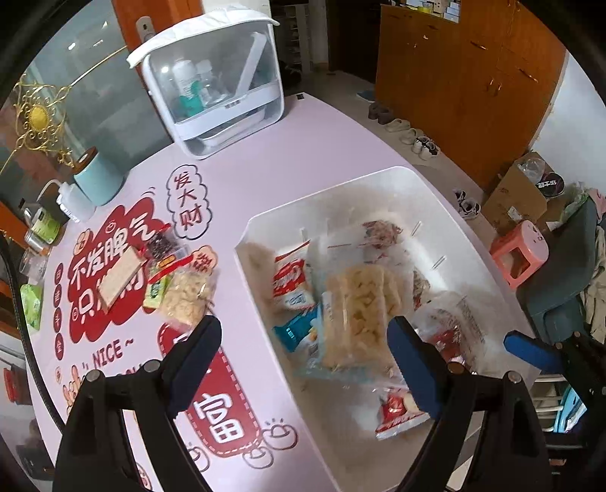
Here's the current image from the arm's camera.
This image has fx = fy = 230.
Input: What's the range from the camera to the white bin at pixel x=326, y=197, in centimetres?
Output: 26.8 centimetres
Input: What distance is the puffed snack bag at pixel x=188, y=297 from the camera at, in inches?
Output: 11.0 inches
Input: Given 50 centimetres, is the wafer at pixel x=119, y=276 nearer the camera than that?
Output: yes
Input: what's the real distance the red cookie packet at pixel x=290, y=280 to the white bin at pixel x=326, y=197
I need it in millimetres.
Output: 106 millimetres
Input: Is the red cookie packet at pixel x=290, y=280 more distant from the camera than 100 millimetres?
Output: yes
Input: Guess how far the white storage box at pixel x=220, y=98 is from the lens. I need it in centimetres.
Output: 36.2 centimetres
